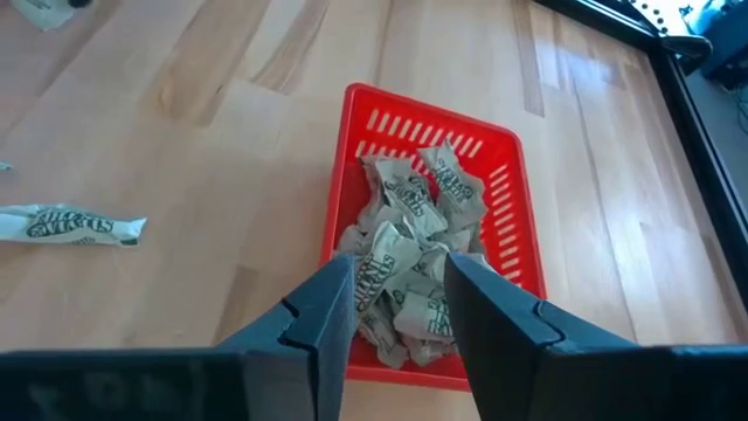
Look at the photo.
what sideways move puts the gripper in line with the stray packet at pixel (59, 223) (centimeters)?
Left by 15.2cm.
What's the lateral misalignment of the crinkled packet at pixel (461, 204) relative to the jaws (centimeters)?
Right by 4.2cm.
Looking at the wrist camera feed, what's the up/down separation between the red basket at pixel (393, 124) and the gripper's pointing line (centimeters)?
Up by 2.3cm.
Is the crinkled packet at pixel (461, 204) beyond where the jaws end up after a 19cm advance along their pointing direction? True or false?
False.
How much farther forward along the gripper's axis is the red basket than the fingertips (centimeters)?
About 13.7cm.
